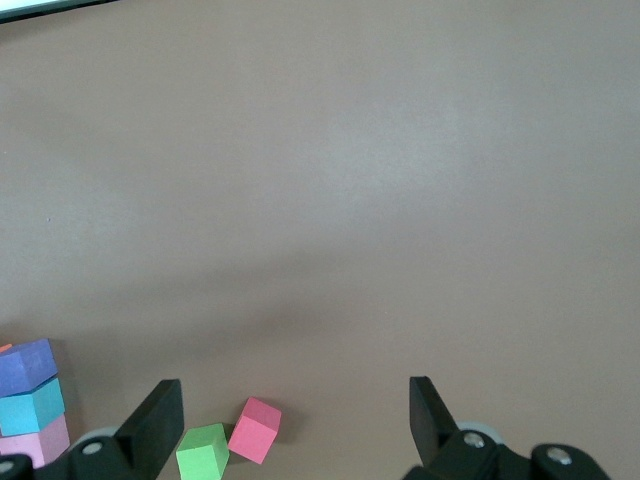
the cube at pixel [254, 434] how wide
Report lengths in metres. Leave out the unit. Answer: 0.061
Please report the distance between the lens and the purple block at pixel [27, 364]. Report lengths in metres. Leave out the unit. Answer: 0.588
